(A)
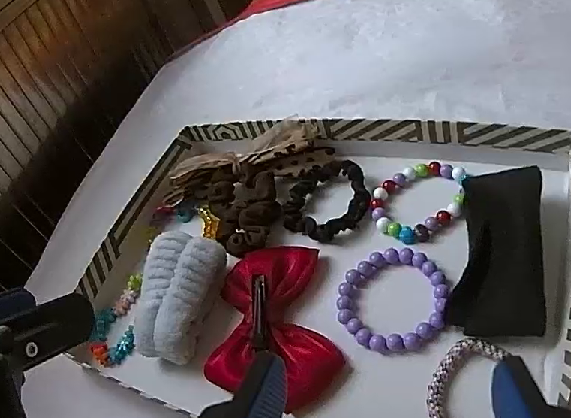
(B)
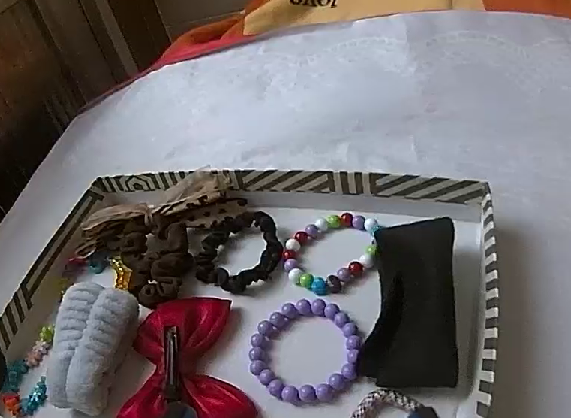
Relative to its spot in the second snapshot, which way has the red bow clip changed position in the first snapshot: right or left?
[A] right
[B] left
[A] right
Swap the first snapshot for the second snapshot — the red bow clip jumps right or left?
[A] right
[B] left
[B] left
